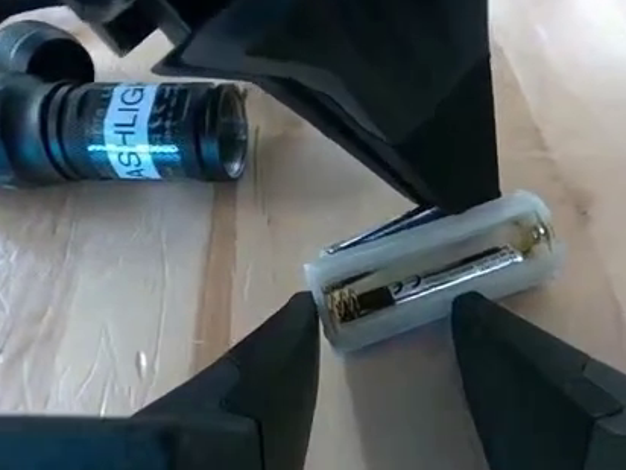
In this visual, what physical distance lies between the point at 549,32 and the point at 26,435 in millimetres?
183

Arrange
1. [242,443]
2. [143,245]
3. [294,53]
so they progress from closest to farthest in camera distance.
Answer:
1. [242,443]
2. [294,53]
3. [143,245]

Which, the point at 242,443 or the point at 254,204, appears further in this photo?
the point at 254,204

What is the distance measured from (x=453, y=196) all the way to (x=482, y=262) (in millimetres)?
16

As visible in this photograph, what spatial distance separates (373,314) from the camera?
0.107 m

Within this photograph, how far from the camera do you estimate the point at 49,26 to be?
16.9cm

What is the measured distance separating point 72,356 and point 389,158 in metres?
0.091

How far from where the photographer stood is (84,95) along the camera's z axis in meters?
0.137

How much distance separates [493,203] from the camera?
0.358 ft

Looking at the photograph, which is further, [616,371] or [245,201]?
[245,201]

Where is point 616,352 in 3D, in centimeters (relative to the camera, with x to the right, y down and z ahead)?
(6.6, 2.5, 10.3)

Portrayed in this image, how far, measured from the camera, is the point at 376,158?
10.2 cm

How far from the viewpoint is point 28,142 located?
0.448 feet

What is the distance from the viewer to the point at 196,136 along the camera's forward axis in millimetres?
131

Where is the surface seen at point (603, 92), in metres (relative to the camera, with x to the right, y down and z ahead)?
(0.090, -0.044, 0.145)

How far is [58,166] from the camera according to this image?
14.1cm

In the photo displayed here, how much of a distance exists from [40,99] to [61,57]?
40 mm

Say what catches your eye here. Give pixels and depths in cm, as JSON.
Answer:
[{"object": "white battery holder", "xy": [445, 277], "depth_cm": 10.7}]
